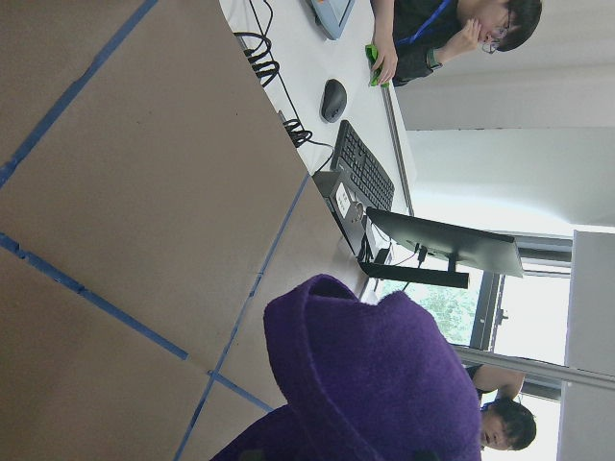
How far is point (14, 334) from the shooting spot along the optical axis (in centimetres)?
40.9

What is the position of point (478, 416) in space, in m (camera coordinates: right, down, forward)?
(0.067, 0.072, 0.175)

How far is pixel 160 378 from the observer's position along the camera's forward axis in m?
0.57

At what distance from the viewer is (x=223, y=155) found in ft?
2.08

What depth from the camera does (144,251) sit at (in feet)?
1.74

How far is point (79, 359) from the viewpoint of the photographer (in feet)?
1.54

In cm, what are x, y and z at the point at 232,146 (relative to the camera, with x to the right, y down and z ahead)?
(-11.0, -12.6, 65.0)

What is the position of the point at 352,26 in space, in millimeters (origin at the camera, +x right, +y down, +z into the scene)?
(116, -545, 1176)

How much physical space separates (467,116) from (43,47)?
2.31 metres

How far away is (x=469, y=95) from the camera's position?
8.046 ft

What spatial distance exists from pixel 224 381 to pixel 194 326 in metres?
0.12

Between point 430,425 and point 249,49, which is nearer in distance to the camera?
point 430,425

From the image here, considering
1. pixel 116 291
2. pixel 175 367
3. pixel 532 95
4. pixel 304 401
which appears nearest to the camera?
pixel 304 401

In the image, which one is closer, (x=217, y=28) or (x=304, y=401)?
(x=304, y=401)

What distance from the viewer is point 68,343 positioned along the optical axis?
457mm

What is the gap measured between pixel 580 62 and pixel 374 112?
1.61 metres

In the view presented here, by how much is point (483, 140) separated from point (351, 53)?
1451mm

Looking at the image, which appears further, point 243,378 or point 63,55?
point 243,378

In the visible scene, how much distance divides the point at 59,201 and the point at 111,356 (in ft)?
0.61

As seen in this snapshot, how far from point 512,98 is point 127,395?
240.6cm

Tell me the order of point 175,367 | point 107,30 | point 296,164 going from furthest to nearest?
point 296,164
point 175,367
point 107,30

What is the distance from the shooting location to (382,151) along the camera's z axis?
1459mm

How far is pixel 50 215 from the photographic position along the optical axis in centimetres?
42.9
